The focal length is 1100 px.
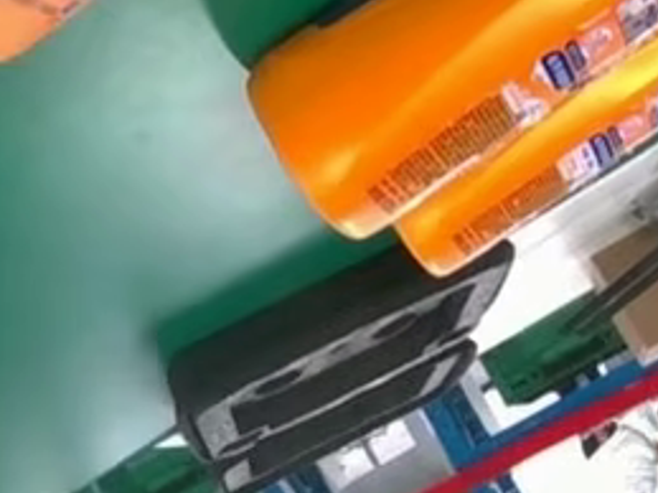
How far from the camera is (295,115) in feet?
1.39

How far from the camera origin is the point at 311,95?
1.388 ft

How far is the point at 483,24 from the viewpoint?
41.1 centimetres

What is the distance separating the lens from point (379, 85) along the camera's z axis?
419 mm

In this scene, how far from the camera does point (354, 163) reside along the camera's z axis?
0.43 m

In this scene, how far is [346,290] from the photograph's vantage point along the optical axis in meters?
0.78
